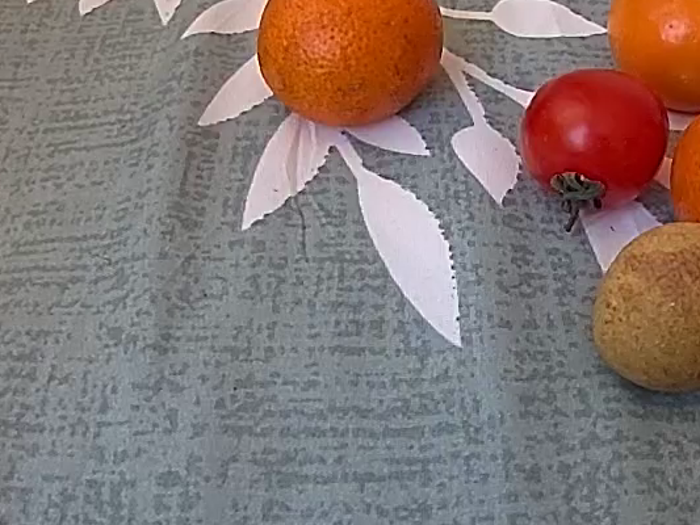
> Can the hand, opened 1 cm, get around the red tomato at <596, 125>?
no
